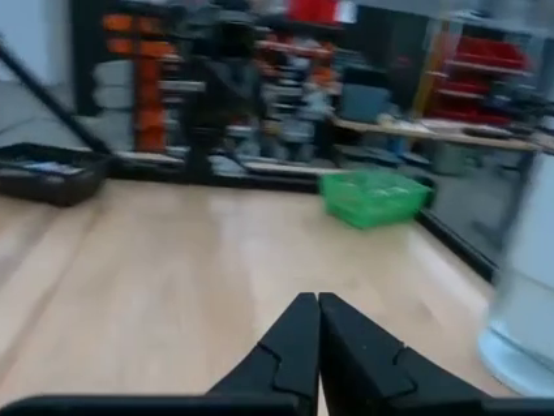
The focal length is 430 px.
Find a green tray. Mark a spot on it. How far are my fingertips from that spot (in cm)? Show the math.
Where the fingertips would meet: at (316, 312), depth ≈ 10.9 cm
Green tray: at (372, 197), depth ≈ 61.8 cm
Ahead = object depth - fingertip depth = 61.8 - 10.9 = 50.9 cm
Right of the fingertips ≈ 13.0 cm
Down from the fingertips ≈ -8.0 cm
Straight-line distance = √(ahead² + right² + down²) = √(50.9² + 13.0² + (-8.0)²) = 53.1 cm
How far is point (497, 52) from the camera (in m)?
3.723
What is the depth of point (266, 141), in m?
2.383
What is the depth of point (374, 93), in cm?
221.6
